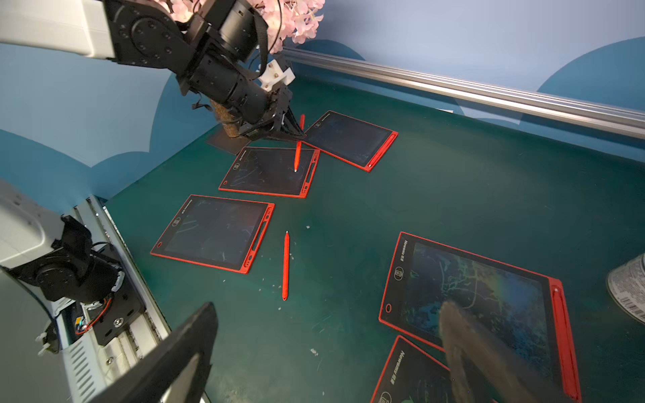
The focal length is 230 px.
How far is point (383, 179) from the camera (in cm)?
49.4
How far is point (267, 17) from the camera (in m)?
0.307
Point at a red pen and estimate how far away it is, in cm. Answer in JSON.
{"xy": [285, 265], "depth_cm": 40.2}
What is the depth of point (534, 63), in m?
0.450
